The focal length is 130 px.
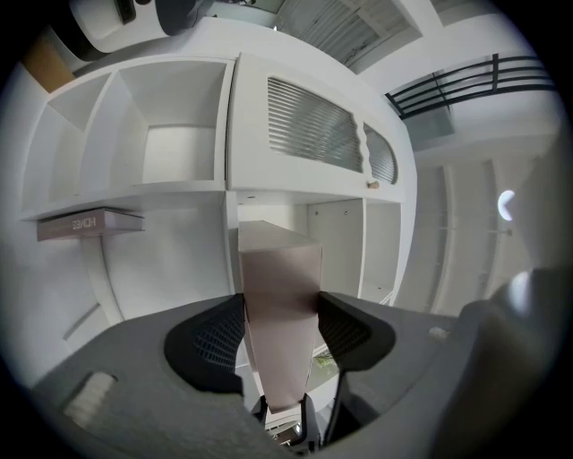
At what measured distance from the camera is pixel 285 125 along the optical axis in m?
0.203

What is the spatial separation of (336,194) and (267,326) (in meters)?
0.251

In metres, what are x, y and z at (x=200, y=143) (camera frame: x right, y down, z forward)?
(-0.276, -0.276, 0.356)

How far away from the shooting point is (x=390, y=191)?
385 mm

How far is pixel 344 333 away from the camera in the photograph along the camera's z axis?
0.061 m

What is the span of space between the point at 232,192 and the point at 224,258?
0.305 meters

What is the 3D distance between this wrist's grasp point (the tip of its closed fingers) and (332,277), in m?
0.383

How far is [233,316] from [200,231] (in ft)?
1.250

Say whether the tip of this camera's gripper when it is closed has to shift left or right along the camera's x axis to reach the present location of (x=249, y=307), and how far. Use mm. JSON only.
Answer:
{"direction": "left", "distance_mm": 33}

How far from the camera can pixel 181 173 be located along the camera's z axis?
341 mm

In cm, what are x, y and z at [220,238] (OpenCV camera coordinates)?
(-20.5, 3.3, 40.7)

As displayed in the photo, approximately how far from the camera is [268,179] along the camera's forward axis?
19.0cm

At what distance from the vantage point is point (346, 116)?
0.919 feet

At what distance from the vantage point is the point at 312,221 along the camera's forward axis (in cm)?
51.6

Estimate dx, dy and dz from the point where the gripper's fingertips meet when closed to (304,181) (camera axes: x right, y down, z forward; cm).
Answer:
(2.6, -13.3, 10.9)

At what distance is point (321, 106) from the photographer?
0.242 metres

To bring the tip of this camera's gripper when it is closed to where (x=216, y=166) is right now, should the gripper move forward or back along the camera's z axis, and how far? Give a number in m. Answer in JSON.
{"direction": "forward", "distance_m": 0.059}

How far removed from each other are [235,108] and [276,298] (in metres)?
0.252

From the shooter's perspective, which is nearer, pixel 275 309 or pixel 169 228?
pixel 275 309

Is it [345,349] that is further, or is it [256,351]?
[256,351]

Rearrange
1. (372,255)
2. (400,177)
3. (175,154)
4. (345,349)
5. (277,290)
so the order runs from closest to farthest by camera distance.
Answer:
(345,349)
(277,290)
(175,154)
(400,177)
(372,255)

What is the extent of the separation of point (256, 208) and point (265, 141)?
0.273 meters

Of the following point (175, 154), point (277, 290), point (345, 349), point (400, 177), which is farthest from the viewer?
point (400, 177)

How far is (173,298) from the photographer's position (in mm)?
337

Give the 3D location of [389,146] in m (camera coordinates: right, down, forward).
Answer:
(0.412, -0.322, 0.403)

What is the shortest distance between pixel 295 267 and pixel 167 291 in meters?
0.485

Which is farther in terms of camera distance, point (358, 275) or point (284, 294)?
point (358, 275)
